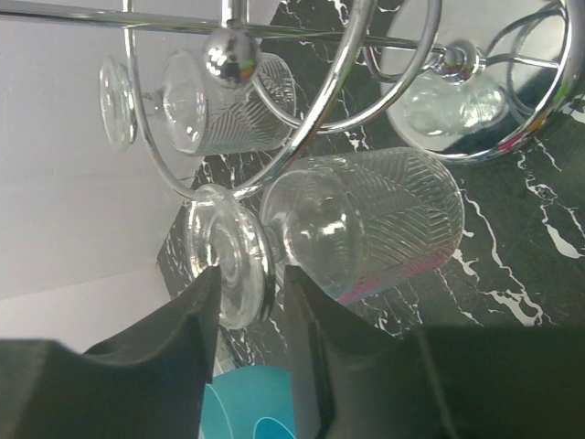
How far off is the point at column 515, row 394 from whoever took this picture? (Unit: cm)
3.2cm
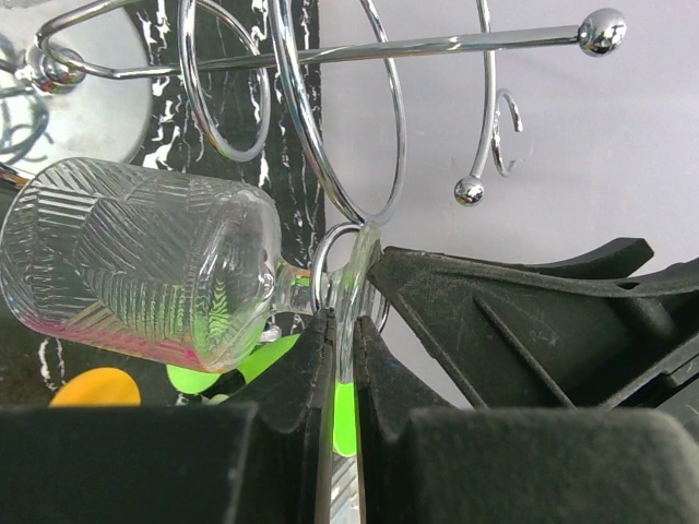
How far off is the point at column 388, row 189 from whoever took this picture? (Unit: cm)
56.1cm
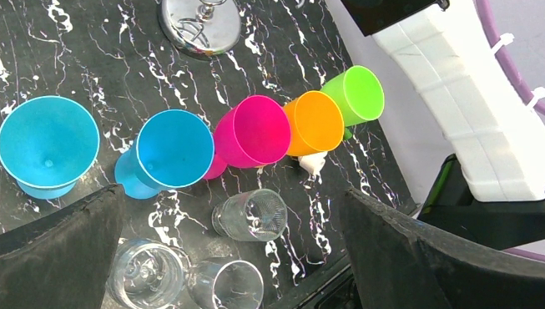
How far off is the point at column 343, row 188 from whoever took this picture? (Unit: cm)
71.5cm
